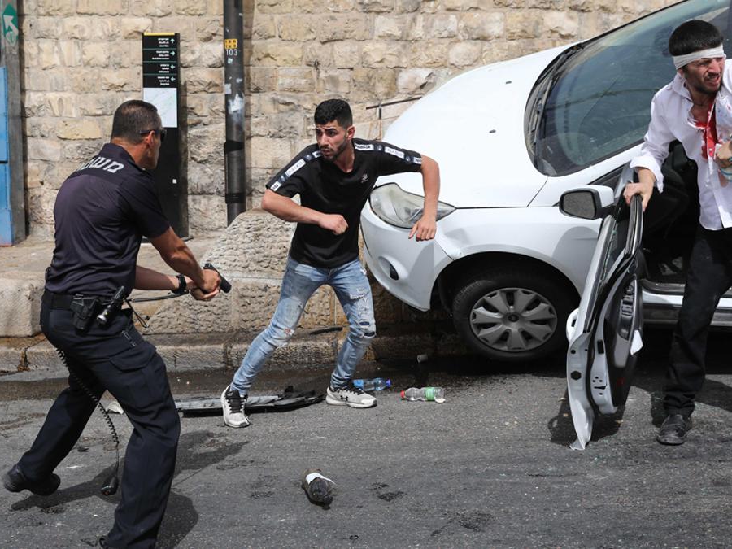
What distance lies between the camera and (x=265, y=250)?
285 inches

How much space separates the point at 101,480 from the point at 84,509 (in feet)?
1.15

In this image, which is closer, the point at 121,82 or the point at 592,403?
the point at 592,403

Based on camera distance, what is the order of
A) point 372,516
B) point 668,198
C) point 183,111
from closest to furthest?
point 372,516 < point 668,198 < point 183,111

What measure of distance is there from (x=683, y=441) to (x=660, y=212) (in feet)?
3.90

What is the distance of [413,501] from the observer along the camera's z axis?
4511 mm

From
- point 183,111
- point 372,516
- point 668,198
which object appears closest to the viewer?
point 372,516

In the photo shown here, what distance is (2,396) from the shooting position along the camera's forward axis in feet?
21.4

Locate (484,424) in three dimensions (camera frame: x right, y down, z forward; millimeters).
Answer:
(611, 774, 5418)

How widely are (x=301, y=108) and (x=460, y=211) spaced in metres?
5.16

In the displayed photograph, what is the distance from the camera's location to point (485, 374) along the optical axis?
628 cm

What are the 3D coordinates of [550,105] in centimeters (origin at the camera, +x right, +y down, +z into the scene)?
(111, -102, 632)

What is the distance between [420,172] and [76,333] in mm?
2499

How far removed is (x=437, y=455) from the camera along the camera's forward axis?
5004 millimetres

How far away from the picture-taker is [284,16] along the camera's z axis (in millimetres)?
10606

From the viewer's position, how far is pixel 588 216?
5629 mm

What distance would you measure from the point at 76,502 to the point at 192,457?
68 cm

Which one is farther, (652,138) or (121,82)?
(121,82)

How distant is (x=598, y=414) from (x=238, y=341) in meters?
2.73

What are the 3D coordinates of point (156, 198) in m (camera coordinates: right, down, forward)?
(-0.84, -0.30, 4.17)

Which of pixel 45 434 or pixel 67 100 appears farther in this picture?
pixel 67 100

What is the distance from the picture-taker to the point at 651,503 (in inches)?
173

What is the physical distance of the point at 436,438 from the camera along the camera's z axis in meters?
5.25
